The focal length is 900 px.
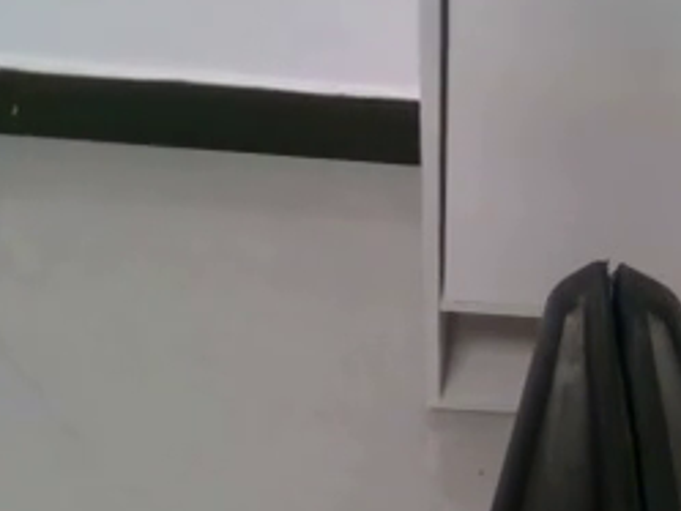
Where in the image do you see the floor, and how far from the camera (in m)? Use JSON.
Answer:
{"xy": [77, 460], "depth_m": 0.563}

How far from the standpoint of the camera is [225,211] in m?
0.672

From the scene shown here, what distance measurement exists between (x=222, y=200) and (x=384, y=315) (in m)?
0.153

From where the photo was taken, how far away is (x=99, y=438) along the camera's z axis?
57.1cm

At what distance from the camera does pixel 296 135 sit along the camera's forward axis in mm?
682

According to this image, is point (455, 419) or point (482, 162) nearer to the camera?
point (482, 162)

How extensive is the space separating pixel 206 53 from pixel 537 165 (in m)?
0.329

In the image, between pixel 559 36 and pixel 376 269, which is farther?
pixel 376 269

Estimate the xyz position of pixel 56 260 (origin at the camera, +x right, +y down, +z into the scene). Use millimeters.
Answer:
(-185, 5, 656)

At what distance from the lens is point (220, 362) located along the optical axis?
0.598 m

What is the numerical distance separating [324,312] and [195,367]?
0.290 ft

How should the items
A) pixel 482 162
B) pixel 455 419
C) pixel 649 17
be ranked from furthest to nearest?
pixel 455 419, pixel 482 162, pixel 649 17

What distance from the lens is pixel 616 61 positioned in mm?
341

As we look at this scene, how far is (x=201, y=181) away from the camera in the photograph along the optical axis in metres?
0.689

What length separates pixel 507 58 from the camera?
1.141 ft

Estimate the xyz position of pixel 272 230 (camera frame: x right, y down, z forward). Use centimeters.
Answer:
(-4.5, -1.7, 65.9)

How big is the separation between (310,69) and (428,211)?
0.843 ft

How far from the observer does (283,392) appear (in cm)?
58.1
